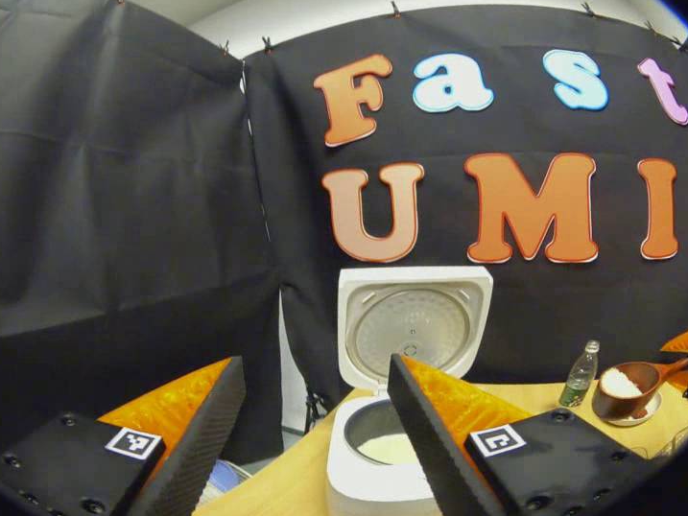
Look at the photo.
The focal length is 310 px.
For this image, determine the depth of the spot at pixel (194,449). (in mm) Reply in plain English.
Answer: Estimated at 71 millimeters.
depth of the spot at pixel (261,174)
(in mm) Reply in plain English.
Answer: Somewhere near 1079 millimeters.
camera-to-spot at pixel (320,51) minus camera-to-spot at pixel (177,385) in mm? Reply in plain English.
Answer: The gap is 820 millimeters.
What's the z-distance of the spot at pixel (286,369) from the camera in mm? Reply in plain English.
Answer: The spot at pixel (286,369) sits about 1219 millimeters away.
